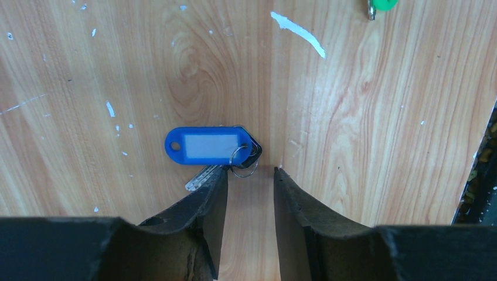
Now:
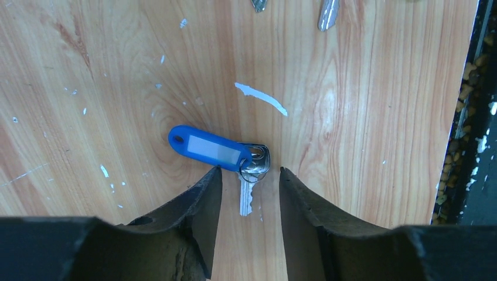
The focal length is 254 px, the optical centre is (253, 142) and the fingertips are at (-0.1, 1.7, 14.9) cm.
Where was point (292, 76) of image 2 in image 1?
[336, 11]
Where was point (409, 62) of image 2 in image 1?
[468, 3]
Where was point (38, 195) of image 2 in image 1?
[31, 132]
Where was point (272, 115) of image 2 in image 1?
[308, 55]
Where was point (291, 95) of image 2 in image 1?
[332, 33]
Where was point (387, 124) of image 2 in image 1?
[433, 78]
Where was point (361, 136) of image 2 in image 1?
[402, 89]
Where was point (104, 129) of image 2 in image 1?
[115, 57]
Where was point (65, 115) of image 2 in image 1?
[71, 35]
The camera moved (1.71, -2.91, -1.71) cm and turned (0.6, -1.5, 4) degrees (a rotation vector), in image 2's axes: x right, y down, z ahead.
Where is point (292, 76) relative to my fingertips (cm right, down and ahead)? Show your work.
In image 1: (336, 11)
Lens distortion: small
Without the rotation = (336, 11) rotated by (-0.6, 1.5, -4) degrees = (334, 8)
Parallax in y = 8 - 76 = -68 px
Pixels from centre = 8 - 142 = -134 px
Depth = (focal length × move down - pixels from centre × move ahead) / parallax = (254 × (-2.91) - (-134) × (-1.71)) / (-68) = (-739.14 - 229.14) / (-68) = -968.28 / (-68) = 14.2 cm
Right of the camera = (x - centre x) × depth / focal length = (292 - 253) × 14.2 / 254 = 2.2 cm
Down from the camera = (y - centre y) × depth / focal length = (76 - 142) × 14.2 / 254 = -3.7 cm
From the fingertips = (right, down, depth) - fingertips = (2.2, -3.7, 14.2) - (-0.1, 1.7, 14.9) = (2.3, -5.4, -0.7) cm
If I closed now, would that point be between the fingertips? no
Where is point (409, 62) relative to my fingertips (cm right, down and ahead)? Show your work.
In image 1: (468, 3)
Lens distortion: small
Without the rotation = (468, 3) rotated by (-0.6, 1.5, -4) degrees = (468, -12)
Parallax in y = -12 - 62 = -74 px
Pixels from centre = -12 - 142 = -154 px
Depth = (focal length × move down - pixels from centre × move ahead) / parallax = (254 × (-2.91) - (-154) × (-1.71)) / (-74) = (-739.14 - 263.34) / (-74) = -1002.48 / (-74) = 13.5 cm
Right of the camera = (x - centre x) × depth / focal length = (409 - 253) × 13.5 / 254 = 8.3 cm
Down from the camera = (y - centre y) × depth / focal length = (62 - 142) × 13.5 / 254 = -4.3 cm
From the fingertips = (right, down, depth) - fingertips = (8.3, -4.3, 13.5) - (-0.1, 1.7, 14.9) = (8.4, -6.0, -1.4) cm
If I closed now, would that point be between the fingertips? no
